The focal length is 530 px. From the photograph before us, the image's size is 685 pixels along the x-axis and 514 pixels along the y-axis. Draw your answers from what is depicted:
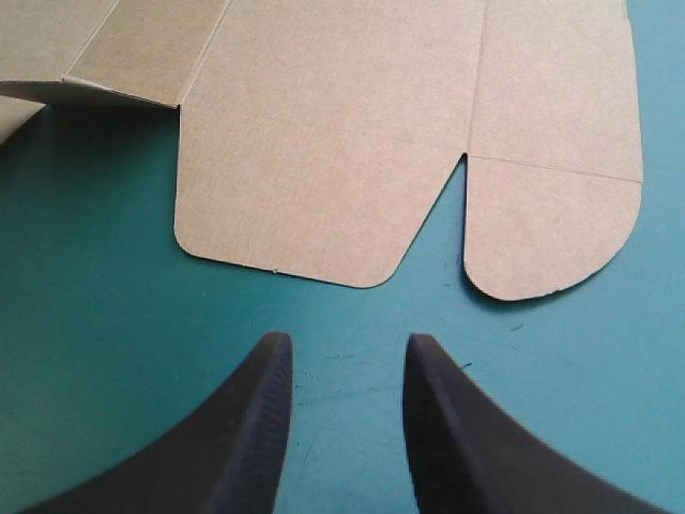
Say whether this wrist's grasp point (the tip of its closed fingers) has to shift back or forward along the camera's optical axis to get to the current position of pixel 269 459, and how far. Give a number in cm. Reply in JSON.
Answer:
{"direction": "back", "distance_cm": 2.7}

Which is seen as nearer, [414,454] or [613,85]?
[414,454]

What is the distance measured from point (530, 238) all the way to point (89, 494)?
26.1 cm

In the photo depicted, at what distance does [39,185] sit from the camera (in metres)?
0.323

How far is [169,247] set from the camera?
296mm

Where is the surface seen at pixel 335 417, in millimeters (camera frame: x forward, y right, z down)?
(245, -3, 85)

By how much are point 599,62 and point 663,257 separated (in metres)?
0.146

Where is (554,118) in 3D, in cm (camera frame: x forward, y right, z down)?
(33.1, 13.3, -7.1)

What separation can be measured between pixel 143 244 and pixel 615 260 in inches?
10.06

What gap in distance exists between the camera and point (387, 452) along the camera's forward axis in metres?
0.237

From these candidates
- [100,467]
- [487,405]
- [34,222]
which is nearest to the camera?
[487,405]

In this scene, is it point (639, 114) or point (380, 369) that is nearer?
point (380, 369)

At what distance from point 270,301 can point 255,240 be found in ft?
0.123

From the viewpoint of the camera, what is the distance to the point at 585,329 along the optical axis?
0.859 feet

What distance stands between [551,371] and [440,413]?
0.618 feet

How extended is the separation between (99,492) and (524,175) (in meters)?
0.288

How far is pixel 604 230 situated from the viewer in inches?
11.33

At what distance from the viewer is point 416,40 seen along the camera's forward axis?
0.373 metres

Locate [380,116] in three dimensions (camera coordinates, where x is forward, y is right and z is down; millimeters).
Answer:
(337, 25, -74)

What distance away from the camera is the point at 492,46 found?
36.7 cm

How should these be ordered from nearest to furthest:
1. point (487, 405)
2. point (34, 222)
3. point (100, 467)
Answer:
point (487, 405) → point (100, 467) → point (34, 222)

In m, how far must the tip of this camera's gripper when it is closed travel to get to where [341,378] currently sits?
0.137

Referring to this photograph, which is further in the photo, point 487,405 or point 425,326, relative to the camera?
point 425,326

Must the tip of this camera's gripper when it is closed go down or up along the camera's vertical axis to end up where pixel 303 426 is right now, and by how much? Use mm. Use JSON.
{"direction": "down", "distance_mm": 57}

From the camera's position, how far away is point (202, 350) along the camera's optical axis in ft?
0.867

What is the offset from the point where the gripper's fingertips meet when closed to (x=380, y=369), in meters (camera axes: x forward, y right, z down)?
(0.133, 0.018, 0.034)

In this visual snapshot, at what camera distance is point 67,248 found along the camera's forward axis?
0.299m
